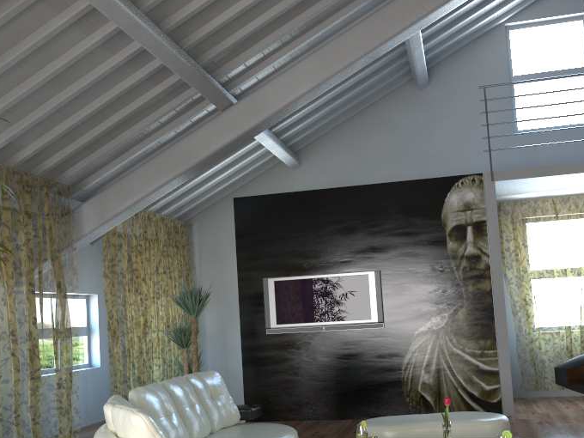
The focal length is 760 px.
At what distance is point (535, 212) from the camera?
46.0ft

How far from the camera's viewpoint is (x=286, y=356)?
28.2 feet

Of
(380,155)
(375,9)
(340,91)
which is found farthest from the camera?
(380,155)

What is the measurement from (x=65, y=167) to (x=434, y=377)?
4.44 metres

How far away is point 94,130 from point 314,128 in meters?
3.79

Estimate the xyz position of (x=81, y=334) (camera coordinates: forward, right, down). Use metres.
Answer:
(9.41, -2.64, 1.45)

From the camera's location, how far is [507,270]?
14.7 m

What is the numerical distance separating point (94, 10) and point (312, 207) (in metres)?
3.97

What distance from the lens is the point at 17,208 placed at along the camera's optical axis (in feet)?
34.3

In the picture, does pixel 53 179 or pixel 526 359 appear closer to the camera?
pixel 53 179

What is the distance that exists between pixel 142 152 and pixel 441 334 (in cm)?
375

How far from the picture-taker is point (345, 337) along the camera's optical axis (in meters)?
8.49

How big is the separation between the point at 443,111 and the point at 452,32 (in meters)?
1.05

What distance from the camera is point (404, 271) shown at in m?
8.43

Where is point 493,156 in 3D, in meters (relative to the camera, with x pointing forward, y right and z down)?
(10.01, 2.60, -0.80)

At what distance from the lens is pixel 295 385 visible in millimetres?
8546

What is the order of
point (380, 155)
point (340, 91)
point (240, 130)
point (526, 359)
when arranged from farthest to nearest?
point (526, 359) → point (380, 155) → point (340, 91) → point (240, 130)

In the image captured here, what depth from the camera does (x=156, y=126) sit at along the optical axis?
25.0 feet

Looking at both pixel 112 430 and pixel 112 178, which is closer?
pixel 112 430

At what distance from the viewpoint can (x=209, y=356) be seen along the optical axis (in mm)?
10529

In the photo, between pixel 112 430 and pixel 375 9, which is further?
pixel 375 9

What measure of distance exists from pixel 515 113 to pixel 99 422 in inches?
262

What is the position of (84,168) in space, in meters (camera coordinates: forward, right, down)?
(7.44, -2.04, -0.49)
